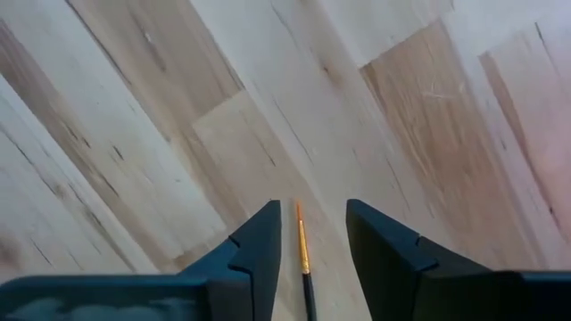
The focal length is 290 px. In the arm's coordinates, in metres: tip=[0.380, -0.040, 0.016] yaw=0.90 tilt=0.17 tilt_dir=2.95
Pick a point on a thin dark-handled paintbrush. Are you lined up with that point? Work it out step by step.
Thin dark-handled paintbrush: pixel (308, 284)
Spot straight below the gripper: (318, 189)
Error right in the picture ≈ -0.004 m
Error up in the picture ≈ -0.051 m
Picture right, in the arm's axes = (cos(yaw), sin(yaw)) = (cos(0.90), sin(0.90)) = (0.622, 0.783)
Picture up, in the arm's axes = (-sin(yaw), cos(yaw)) = (-0.783, 0.622)
Move = error right × picture right + error up × picture up = -0.004 × (0.622, 0.783) + (-0.051) × (-0.783, 0.622) = (0.037, -0.035) m
Goal = tip + move = (0.380, -0.040) + (0.037, -0.035) = (0.417, -0.075) m
Distance to move = √(0.037² + (-0.035)²) = 0.051 m
Lined up (within 0.02 m)? 0.051 ≥ 0.02, so no
